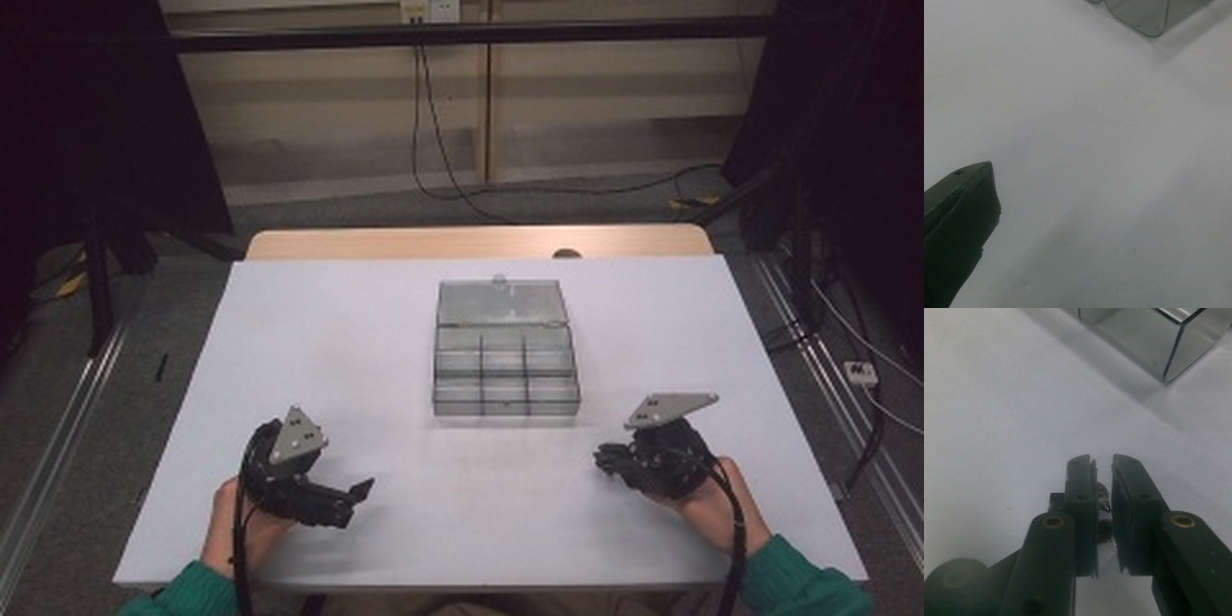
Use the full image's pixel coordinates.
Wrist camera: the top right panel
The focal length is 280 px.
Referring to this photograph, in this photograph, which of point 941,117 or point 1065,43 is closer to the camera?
point 941,117

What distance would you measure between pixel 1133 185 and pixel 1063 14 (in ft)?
0.50

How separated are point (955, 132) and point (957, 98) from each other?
2.7cm

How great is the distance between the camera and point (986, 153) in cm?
16.0

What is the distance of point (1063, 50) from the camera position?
0.20m

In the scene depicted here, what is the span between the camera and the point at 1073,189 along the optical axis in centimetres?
14.3

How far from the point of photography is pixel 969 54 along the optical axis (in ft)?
0.67

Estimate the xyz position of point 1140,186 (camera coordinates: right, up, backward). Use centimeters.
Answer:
(3.2, -1.7, -13.9)

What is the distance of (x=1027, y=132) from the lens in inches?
6.46

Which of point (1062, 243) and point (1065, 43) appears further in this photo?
point (1065, 43)

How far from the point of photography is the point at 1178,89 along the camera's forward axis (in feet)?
0.55

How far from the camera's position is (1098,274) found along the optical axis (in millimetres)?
122

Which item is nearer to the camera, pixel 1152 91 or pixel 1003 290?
pixel 1003 290

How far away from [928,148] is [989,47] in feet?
0.28

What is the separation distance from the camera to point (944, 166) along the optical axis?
0.16m

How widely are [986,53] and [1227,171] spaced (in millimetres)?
177

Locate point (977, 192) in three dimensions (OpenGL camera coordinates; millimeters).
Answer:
(-29, -11, -83)
